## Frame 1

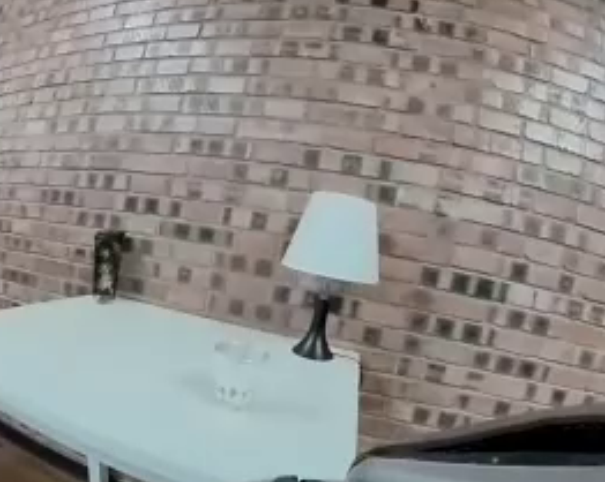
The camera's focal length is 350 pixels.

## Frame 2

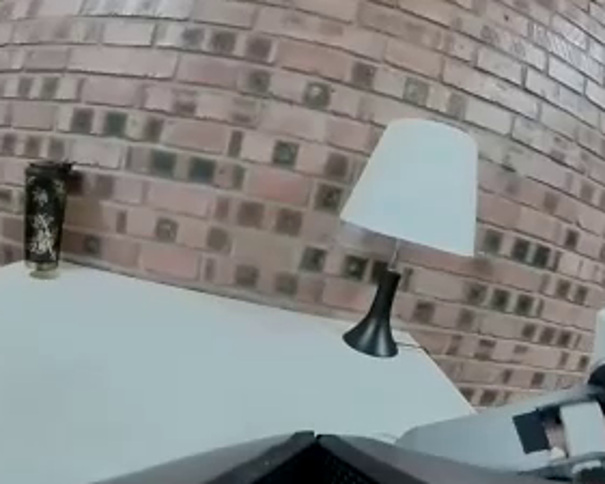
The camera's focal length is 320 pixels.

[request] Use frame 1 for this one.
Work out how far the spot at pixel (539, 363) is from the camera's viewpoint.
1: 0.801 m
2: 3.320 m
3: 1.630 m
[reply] 1: 0.801 m
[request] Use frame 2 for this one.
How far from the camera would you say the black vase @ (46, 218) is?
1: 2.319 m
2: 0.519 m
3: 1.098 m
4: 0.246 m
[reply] 2: 0.519 m
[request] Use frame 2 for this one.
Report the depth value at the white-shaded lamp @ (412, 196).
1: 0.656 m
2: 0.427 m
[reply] 2: 0.427 m
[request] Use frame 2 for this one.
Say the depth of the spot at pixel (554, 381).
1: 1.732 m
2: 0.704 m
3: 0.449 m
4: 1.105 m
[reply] 2: 0.704 m
